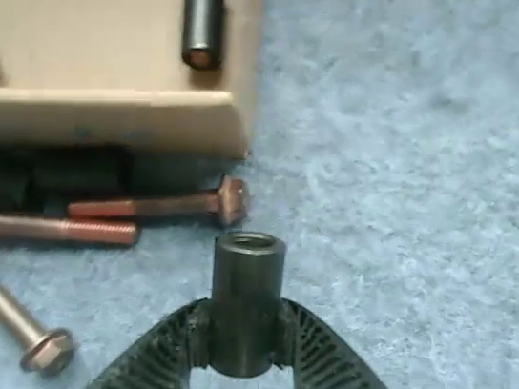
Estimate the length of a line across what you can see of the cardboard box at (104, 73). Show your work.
Actual size ≈ 11.6 cm
Endpoints: (1, 69), (255, 79)
Apparent size = √((255 - 1)² + (79 - 69)²) = 254 px
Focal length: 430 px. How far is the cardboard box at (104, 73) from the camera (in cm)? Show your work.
Depth = focal length · actual size / apparent size = 430 · 11.6 / 254 = 19.6 cm
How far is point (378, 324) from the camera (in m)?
0.17
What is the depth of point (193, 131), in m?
0.16
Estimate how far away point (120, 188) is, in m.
0.17
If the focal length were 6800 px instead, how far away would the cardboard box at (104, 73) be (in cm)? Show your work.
Depth = focal length · actual size / apparent size = 6800 · 11.6 / 254 = 310.6 cm
